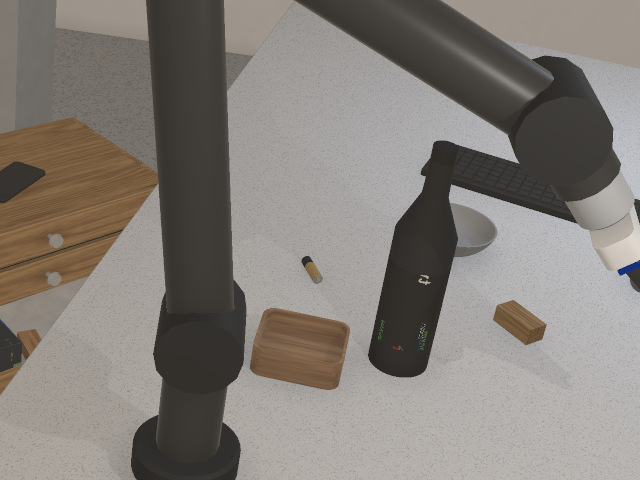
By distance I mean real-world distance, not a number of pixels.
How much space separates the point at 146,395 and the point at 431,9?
59.9 centimetres

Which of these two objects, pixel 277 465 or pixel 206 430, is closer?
pixel 206 430

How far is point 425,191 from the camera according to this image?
54.72 inches

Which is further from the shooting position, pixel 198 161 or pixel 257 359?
pixel 257 359

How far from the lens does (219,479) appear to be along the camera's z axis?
123.8 cm

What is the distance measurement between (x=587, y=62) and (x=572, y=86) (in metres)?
1.59

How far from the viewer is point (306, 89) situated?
7.285 feet

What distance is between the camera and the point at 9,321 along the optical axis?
236.9cm

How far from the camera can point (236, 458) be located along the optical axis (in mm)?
1261

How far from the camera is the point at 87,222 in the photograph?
233.2 centimetres

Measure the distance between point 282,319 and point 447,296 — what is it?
274 mm

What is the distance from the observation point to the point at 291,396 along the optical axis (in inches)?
55.90

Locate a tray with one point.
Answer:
(300, 348)

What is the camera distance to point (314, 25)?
252.1 cm

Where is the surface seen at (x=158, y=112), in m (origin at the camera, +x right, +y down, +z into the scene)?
(-0.142, -0.112, 1.055)

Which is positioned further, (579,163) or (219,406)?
(219,406)

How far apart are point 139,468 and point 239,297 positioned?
209mm

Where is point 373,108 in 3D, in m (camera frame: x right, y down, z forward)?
(0.098, -0.240, 2.192)

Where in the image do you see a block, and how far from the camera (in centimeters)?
(519, 322), 159.3 centimeters
